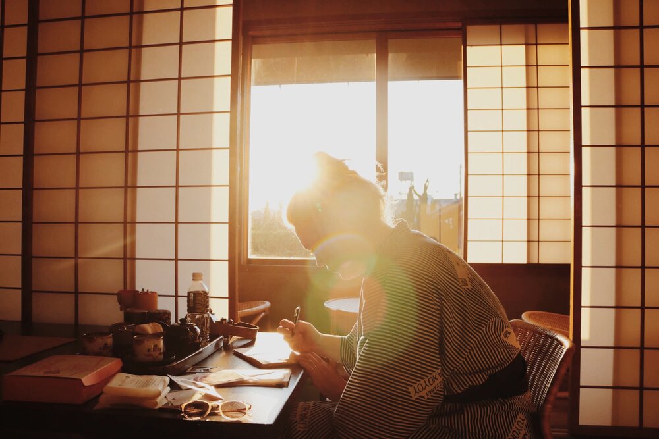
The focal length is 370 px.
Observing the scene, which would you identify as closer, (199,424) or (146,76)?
(199,424)

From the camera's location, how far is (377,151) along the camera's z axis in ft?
12.7

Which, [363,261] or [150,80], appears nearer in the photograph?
[363,261]

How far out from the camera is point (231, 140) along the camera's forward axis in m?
2.32

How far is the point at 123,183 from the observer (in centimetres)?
252

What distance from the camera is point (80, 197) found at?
2525 millimetres

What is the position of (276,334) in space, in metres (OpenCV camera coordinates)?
(-0.25, 0.55, 1.77)

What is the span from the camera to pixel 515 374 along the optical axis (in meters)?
1.04

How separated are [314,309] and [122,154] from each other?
92.6 inches

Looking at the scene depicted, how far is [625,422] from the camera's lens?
2.24m

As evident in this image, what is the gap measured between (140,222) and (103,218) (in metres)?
0.24

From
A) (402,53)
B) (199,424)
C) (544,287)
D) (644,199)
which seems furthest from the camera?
(402,53)

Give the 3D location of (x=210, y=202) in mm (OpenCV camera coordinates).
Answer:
(-806, -116, 2498)

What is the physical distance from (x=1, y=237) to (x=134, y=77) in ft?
4.86

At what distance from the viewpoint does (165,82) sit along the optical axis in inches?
101

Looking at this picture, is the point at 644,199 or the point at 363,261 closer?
the point at 363,261

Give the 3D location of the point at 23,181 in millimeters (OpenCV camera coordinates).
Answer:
(-2076, -255, 2500)

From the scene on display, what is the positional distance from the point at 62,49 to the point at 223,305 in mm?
2130

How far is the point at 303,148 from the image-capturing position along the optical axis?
4.65 m

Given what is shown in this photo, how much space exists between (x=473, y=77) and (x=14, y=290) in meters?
4.38

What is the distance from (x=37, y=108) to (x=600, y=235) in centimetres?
380

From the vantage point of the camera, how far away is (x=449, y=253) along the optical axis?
43.7 inches

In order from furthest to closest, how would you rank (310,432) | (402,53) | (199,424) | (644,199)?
(402,53)
(644,199)
(310,432)
(199,424)
